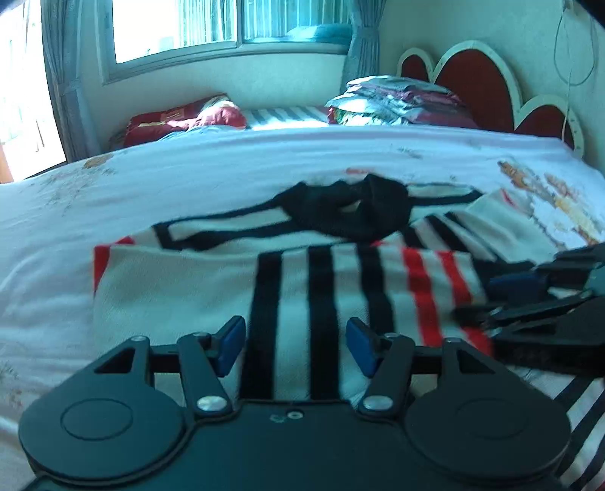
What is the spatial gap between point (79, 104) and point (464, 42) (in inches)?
89.36

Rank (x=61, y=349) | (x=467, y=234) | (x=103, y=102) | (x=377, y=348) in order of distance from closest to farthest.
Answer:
(x=377, y=348), (x=61, y=349), (x=467, y=234), (x=103, y=102)

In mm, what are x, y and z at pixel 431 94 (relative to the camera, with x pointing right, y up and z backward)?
(591, 711, -983)

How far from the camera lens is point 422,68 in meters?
1.446

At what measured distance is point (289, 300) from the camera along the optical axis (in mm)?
186

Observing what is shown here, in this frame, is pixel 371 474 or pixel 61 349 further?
pixel 61 349

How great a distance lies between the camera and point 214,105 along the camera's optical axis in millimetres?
1311

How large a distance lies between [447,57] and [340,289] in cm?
182.7

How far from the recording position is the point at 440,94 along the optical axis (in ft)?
3.299

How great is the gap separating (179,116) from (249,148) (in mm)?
1239

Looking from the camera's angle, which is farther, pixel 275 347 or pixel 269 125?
pixel 269 125

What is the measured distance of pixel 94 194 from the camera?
301 mm

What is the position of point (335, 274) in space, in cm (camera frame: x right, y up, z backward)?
(2.8, -1.2, -20.1)

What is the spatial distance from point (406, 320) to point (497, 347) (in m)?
0.072

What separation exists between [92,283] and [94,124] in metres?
1.777

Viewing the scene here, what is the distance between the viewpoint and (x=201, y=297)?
0.631 ft

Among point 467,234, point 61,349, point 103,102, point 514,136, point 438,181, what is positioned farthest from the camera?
point 103,102

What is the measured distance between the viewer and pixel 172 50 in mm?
1270

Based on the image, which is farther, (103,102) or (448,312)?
(103,102)

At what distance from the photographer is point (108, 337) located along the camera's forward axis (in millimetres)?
157

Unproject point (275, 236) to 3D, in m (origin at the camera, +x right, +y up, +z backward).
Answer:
(-0.018, 0.018, -0.248)

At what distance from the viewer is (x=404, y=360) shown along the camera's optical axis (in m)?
0.080

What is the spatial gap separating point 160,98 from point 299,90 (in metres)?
0.908
